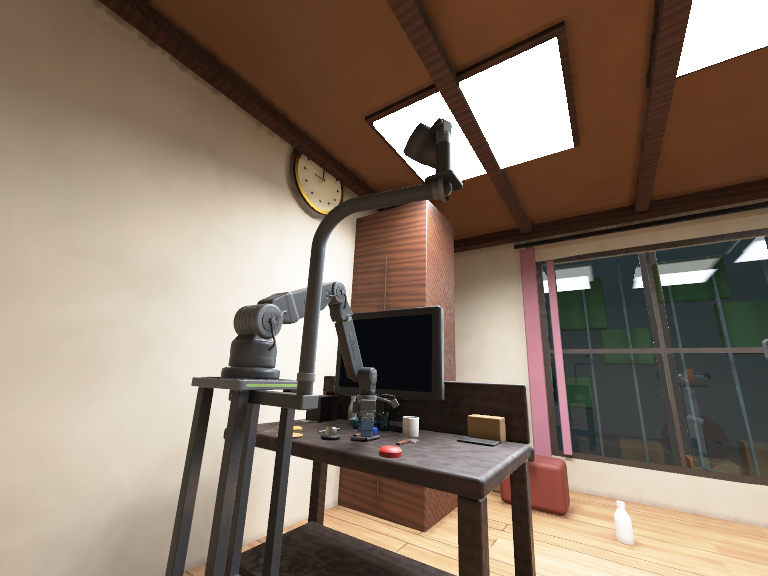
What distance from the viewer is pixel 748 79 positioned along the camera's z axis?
6.029ft

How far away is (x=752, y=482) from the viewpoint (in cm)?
242.1

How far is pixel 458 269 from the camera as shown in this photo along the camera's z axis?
13.525 feet

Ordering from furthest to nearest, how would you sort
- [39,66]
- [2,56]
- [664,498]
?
[664,498] → [39,66] → [2,56]

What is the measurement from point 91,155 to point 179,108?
21.64 inches

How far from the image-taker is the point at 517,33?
64.73 inches

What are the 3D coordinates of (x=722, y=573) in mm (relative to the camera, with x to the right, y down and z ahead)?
(1775, 1497, 1734)

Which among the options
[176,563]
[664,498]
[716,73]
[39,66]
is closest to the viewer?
[176,563]

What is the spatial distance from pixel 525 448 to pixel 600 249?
285.3cm

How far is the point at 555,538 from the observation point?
205.0cm

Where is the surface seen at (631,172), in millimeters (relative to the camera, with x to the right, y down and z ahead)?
(2003, -935, 2677)

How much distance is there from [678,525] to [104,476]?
3471 mm

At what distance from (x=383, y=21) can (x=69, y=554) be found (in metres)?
2.622

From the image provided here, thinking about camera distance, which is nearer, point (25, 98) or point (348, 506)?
point (25, 98)

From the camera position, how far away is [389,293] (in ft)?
8.618

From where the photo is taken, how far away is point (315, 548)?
4.553 ft

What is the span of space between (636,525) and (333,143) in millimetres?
3465

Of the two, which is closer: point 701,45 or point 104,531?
point 104,531

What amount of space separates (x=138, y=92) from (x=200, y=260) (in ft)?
2.812

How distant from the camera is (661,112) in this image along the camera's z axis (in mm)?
1969

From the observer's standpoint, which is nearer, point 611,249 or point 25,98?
point 25,98

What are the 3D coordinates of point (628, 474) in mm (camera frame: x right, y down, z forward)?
(2073, 1581, 2803)

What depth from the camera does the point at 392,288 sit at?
103.23 inches
